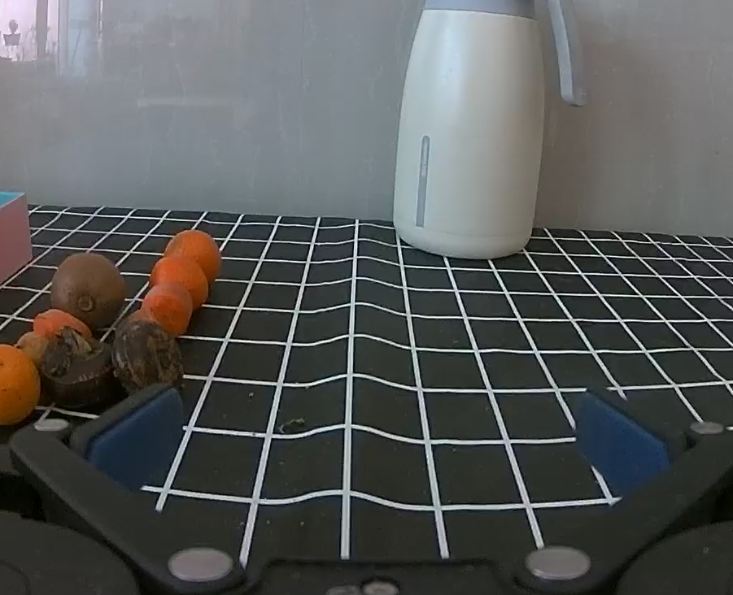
Between point (328, 404) and point (164, 494), the more distant from the lens is point (328, 404).
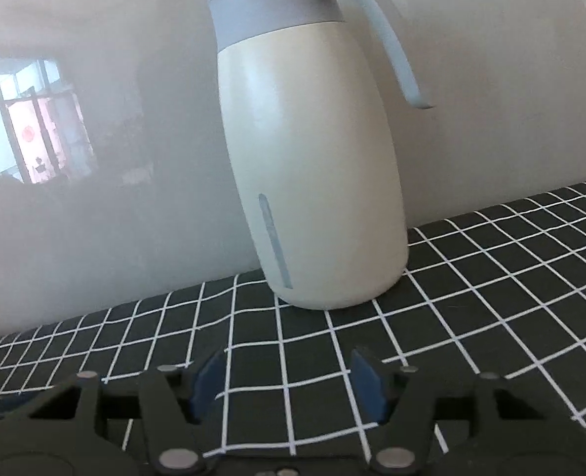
Between point (291, 436) and point (467, 314), the more distant from the lens is point (467, 314).
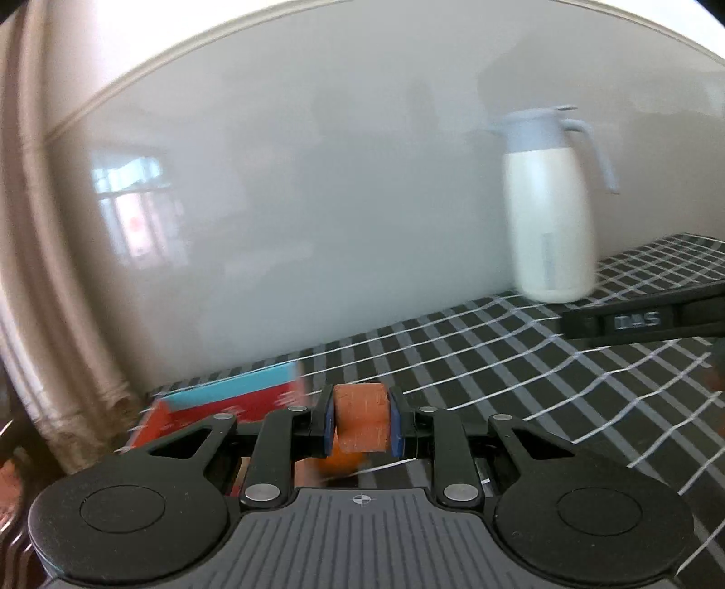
Between point (247, 148) and point (185, 351), the more distant from the lens is point (185, 351).
